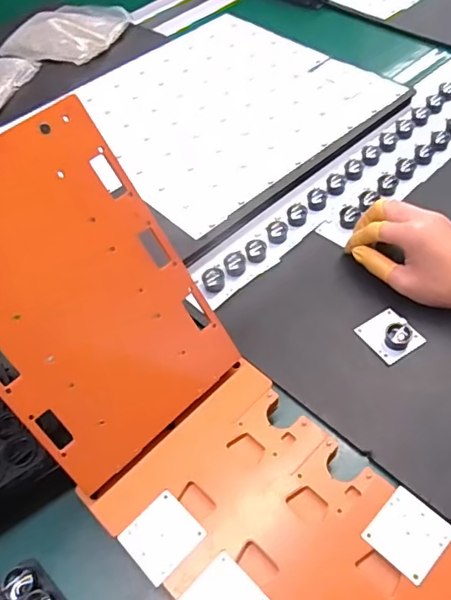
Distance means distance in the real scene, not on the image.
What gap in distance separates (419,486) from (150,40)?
78.8 cm

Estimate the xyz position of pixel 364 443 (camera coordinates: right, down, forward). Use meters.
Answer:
(0.113, 0.117, 0.407)

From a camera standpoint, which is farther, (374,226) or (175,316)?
(374,226)

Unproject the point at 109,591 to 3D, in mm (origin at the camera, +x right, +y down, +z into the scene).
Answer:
(-84, 212, 354)

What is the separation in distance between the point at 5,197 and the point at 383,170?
0.429 metres

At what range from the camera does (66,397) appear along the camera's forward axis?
0.344 m

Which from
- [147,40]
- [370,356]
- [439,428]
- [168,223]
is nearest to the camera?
[439,428]

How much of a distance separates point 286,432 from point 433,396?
5.33 inches

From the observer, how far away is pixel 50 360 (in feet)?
1.111

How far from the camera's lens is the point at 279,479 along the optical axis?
1.203 ft

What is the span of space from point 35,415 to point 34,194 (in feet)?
0.485

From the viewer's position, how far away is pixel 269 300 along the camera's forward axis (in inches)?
19.41

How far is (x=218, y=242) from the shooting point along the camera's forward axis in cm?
54.2

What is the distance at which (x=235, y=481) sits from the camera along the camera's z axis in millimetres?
367

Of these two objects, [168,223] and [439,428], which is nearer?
[439,428]

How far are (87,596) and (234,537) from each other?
117mm

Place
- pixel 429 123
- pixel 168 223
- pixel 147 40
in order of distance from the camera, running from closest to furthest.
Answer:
pixel 168 223
pixel 429 123
pixel 147 40

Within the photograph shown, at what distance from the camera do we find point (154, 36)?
857 millimetres

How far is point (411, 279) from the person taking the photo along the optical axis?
18.34 inches

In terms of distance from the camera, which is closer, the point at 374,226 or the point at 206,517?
the point at 206,517

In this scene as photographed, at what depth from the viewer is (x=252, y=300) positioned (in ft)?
1.631

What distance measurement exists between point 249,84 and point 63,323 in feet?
1.689

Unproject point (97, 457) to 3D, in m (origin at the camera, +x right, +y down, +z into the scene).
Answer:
(-0.092, 0.114, 0.354)
